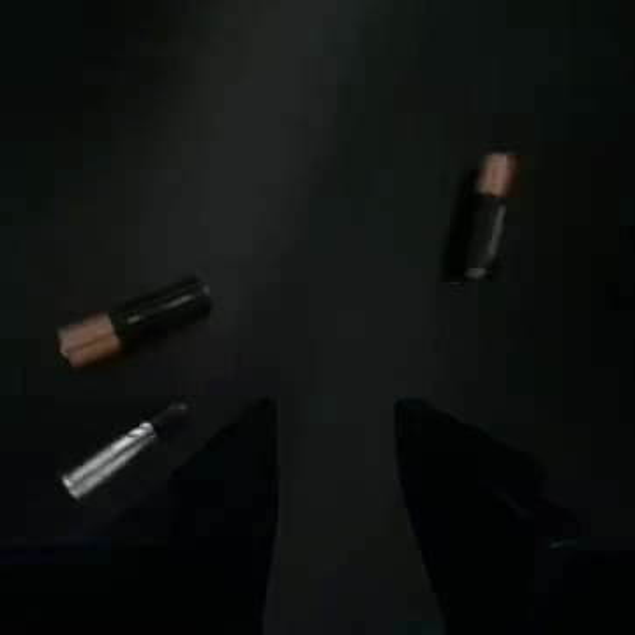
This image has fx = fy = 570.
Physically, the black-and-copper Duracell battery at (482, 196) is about 5.0 centimeters in length.
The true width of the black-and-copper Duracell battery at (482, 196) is 2.0 centimeters.
